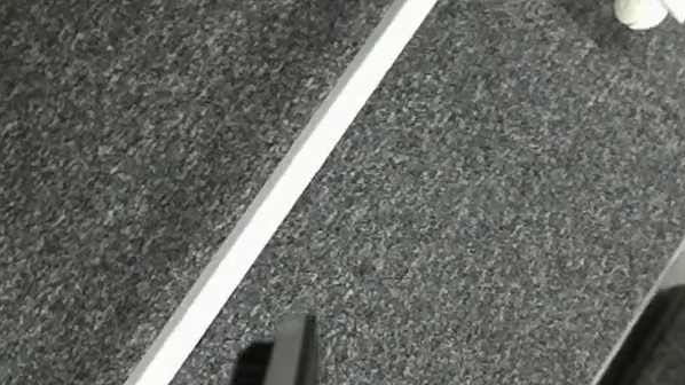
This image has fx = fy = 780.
* **estimated depth of the floor near (28, 122):** 92 cm
* **estimated depth of the surface at (511, 115):** 117 cm
* **estimated depth of the surface at (328, 245):** 108 cm
* **estimated depth of the surface at (502, 60):** 116 cm
* **estimated depth of the surface at (441, 272):** 116 cm
* **estimated depth of the surface at (549, 343):** 125 cm
* **nearer of the surface at (265, 155) and the surface at (526, 338):** the surface at (265, 155)
* **Euclidean the surface at (328, 245)–the floor near (28, 122):** 41 cm
